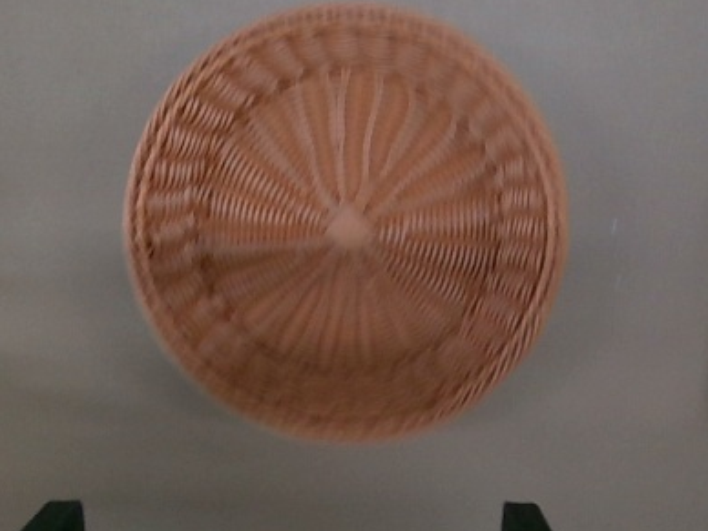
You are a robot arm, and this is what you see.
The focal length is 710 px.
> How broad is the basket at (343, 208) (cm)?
~29.2 cm
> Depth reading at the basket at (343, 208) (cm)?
~50.9 cm
